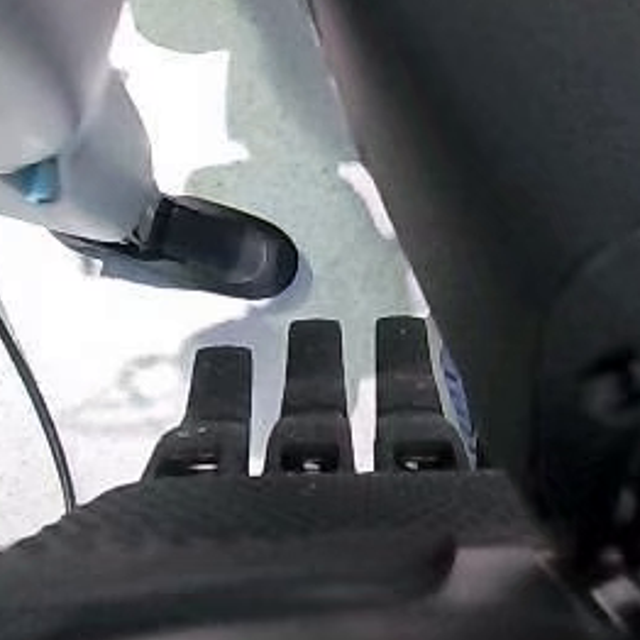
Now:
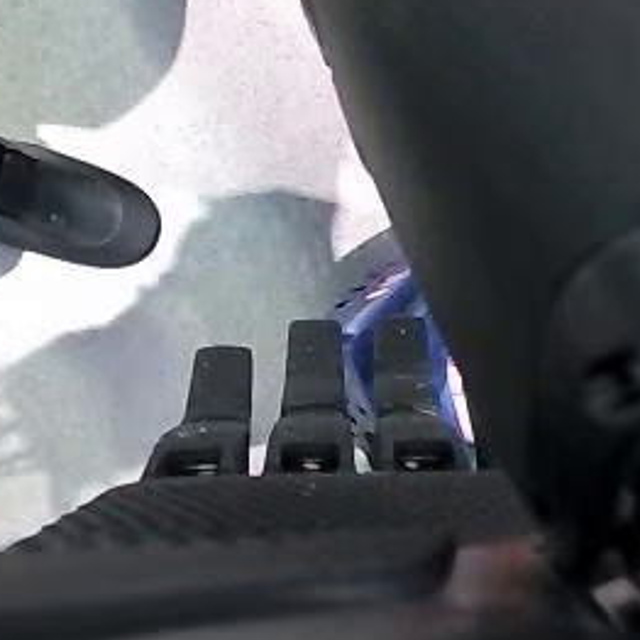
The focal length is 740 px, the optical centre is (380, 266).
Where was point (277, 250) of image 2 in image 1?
[398, 281]
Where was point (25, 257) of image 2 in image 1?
[189, 295]
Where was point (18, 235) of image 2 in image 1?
[184, 276]
